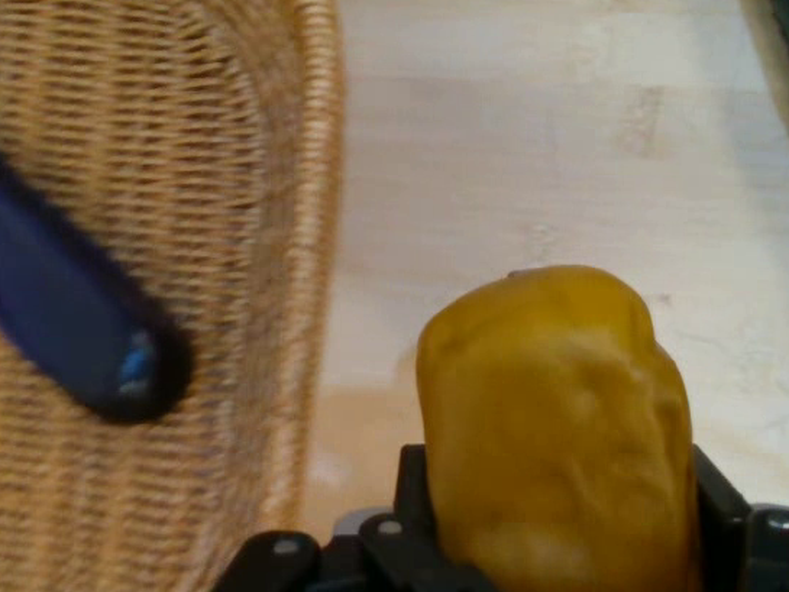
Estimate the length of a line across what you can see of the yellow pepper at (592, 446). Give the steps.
Real size ≈ 4.6 cm
Edges: (428, 463), (691, 436)
Apparent size = √((691 - 428)² + (463 - 436)²) = 264 px
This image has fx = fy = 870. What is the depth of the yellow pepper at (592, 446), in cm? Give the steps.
Distance from the camera = focal length · real size / apparent size = 870 · 4.6 / 264 = 15.2 cm
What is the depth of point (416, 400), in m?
0.312
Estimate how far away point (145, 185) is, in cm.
32.7
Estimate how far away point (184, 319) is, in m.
0.321
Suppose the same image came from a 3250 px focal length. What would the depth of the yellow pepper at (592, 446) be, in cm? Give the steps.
Distance from the camera = focal length · real size / apparent size = 3250 · 4.6 / 264 = 56.6 cm
